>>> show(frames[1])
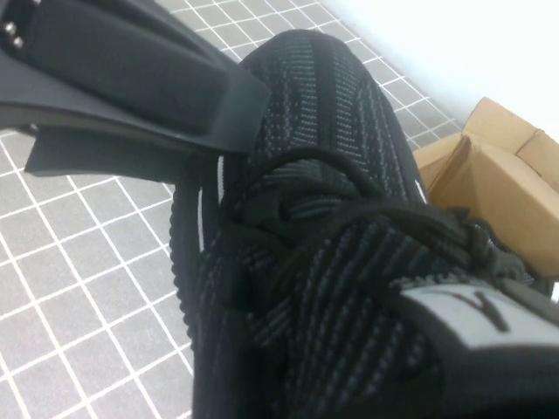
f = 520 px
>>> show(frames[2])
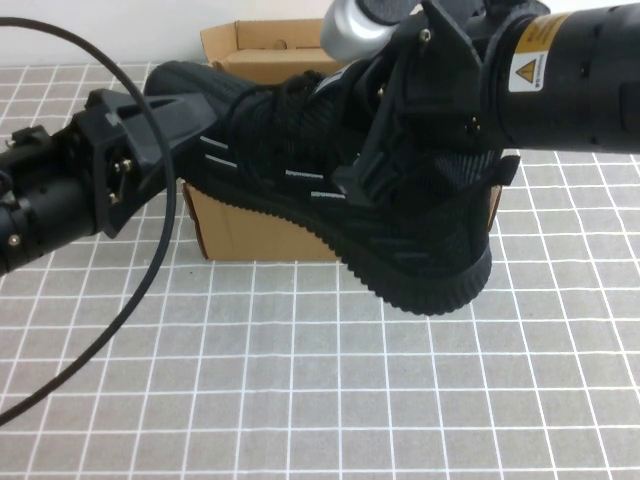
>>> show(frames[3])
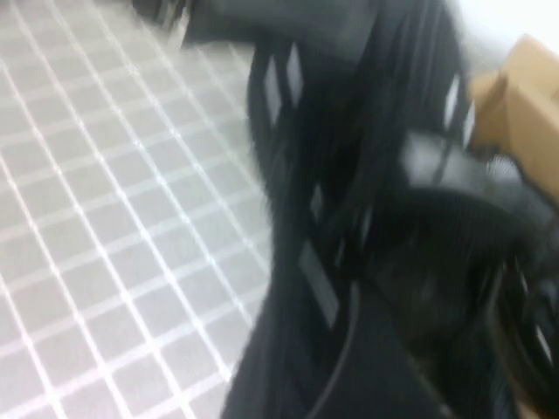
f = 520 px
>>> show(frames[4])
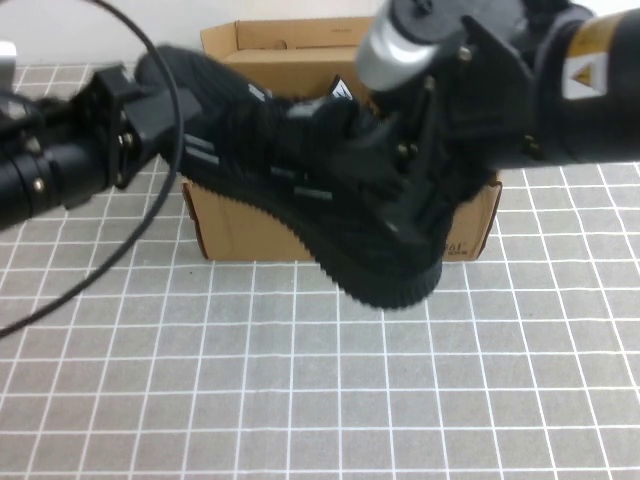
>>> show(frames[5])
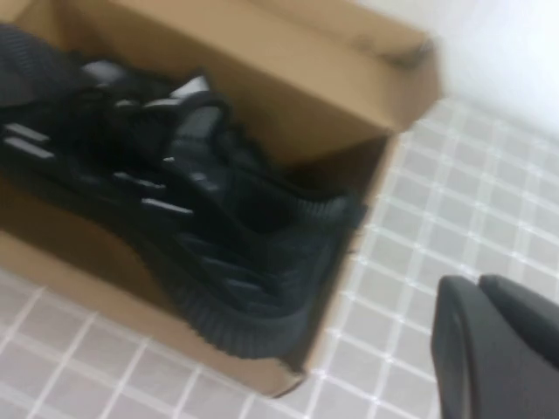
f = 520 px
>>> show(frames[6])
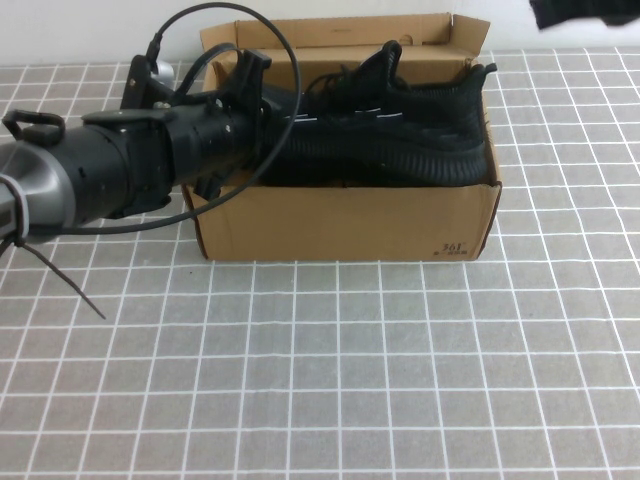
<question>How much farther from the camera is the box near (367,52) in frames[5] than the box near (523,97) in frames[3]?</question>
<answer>98mm</answer>
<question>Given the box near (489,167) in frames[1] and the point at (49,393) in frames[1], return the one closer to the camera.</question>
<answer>the point at (49,393) in frames[1]</answer>
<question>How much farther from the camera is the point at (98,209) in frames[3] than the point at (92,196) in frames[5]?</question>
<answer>175mm</answer>
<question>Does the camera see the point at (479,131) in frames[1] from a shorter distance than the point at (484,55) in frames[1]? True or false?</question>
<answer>true</answer>
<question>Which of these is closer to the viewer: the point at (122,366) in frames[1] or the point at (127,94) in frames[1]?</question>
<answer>the point at (127,94) in frames[1]</answer>
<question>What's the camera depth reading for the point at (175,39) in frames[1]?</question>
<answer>150mm</answer>
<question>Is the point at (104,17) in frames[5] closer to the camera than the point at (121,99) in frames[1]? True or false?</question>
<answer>false</answer>
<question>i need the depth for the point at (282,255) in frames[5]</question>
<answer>293mm</answer>
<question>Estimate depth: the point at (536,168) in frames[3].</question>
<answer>485mm</answer>
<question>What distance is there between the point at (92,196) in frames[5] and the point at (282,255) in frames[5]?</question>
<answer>112mm</answer>
